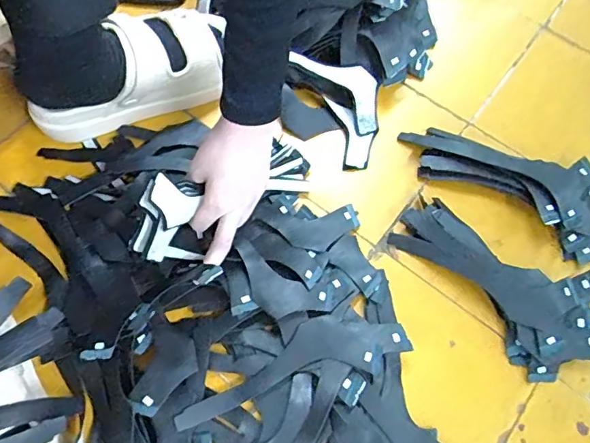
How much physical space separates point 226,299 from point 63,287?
16.6cm

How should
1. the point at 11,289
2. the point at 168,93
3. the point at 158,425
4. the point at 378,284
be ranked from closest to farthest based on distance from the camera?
the point at 11,289, the point at 158,425, the point at 378,284, the point at 168,93

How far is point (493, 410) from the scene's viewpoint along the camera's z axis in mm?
458

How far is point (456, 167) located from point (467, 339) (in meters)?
0.180

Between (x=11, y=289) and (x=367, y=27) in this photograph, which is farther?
(x=367, y=27)

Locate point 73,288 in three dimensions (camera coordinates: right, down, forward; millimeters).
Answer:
(-221, 67, 488)

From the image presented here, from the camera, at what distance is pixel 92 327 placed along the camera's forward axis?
45.7 cm

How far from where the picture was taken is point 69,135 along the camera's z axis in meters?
0.544

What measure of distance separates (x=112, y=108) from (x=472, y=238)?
0.407m

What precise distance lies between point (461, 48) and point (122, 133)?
19.16 inches

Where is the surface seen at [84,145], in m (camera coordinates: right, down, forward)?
(-0.238, -0.086, 0.554)

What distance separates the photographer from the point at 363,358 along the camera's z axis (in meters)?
0.452

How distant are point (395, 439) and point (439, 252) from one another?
18.5 centimetres

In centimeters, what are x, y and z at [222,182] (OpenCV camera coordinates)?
(-6.8, -3.6, 46.0)

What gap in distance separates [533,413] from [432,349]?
0.351 feet

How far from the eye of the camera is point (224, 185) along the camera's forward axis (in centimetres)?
45.9

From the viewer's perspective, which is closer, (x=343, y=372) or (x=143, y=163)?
(x=343, y=372)

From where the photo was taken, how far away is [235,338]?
48.1 cm

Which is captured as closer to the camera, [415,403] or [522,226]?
[415,403]

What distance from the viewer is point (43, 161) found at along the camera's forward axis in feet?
1.770

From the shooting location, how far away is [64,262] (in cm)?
49.9

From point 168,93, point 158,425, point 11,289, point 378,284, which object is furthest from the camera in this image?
point 168,93

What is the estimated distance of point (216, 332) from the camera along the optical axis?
1.550ft
